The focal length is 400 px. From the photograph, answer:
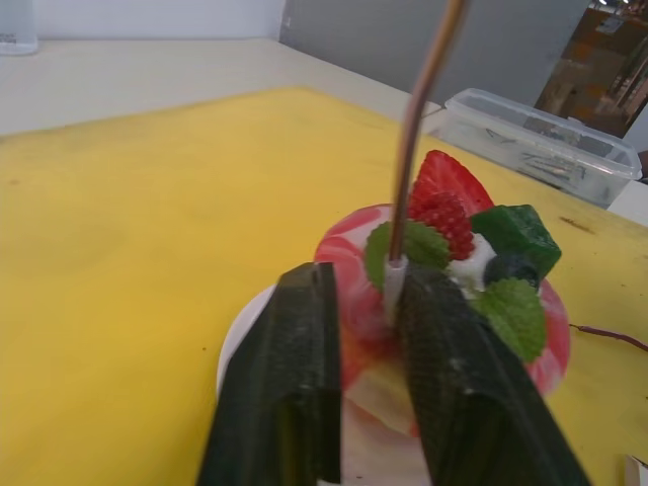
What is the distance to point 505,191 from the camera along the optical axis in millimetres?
392

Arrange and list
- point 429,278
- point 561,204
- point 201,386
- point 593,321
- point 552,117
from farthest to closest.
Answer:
point 552,117, point 561,204, point 593,321, point 201,386, point 429,278

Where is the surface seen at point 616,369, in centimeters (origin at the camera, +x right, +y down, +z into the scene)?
(15.4, 6.8, 20.8)

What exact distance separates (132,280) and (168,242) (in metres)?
0.033

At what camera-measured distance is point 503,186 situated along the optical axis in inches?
15.80

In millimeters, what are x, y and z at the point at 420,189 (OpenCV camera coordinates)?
(28, -15, 118)

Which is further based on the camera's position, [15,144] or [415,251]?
[15,144]

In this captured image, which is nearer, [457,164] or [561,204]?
[457,164]

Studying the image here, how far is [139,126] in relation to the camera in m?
0.312

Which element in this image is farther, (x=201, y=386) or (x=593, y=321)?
(x=593, y=321)

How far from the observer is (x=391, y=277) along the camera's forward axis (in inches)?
3.48

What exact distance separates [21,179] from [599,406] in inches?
12.64

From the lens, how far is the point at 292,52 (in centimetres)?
78.0

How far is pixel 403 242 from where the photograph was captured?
0.093 m

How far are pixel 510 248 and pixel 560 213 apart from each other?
0.326m

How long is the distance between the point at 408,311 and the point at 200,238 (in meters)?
0.157

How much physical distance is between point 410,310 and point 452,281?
0.036 ft

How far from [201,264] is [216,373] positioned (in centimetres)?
6.5

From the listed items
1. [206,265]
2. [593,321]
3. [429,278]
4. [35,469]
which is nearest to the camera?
[429,278]

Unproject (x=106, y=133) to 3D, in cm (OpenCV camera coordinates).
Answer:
(-15.9, -7.8, 28.9)

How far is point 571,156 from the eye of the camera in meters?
0.426

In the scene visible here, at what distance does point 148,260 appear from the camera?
192 millimetres

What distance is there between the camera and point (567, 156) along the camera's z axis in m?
0.427
